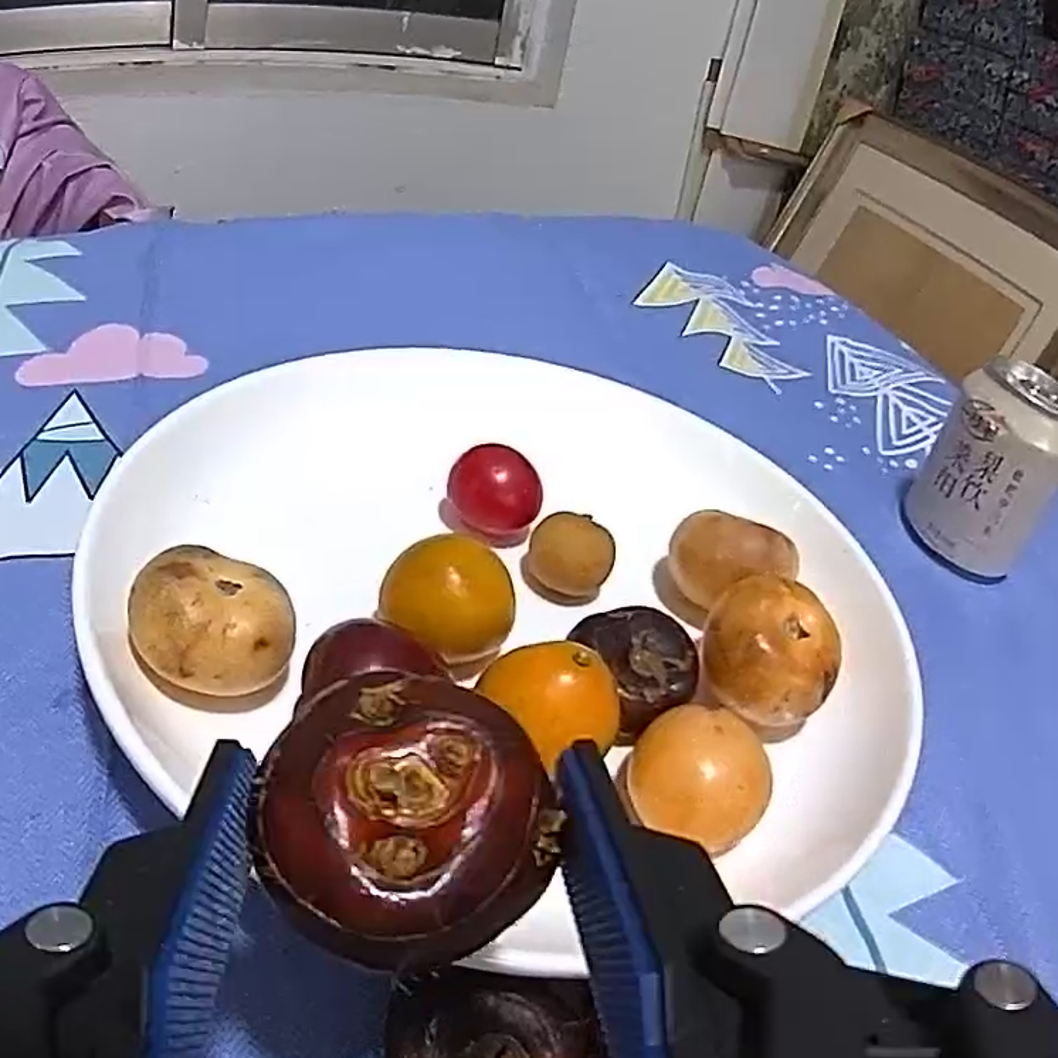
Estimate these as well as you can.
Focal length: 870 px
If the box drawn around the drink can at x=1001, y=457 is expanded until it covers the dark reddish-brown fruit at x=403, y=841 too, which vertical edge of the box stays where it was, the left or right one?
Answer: right
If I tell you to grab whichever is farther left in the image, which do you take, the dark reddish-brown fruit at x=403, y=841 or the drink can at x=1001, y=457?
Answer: the dark reddish-brown fruit
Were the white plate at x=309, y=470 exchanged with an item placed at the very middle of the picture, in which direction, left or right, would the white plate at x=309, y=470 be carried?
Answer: right
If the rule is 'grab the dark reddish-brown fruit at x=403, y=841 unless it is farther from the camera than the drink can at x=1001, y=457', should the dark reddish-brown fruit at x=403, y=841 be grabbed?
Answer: yes
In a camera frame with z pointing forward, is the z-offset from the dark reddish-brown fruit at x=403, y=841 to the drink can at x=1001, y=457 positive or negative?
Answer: positive
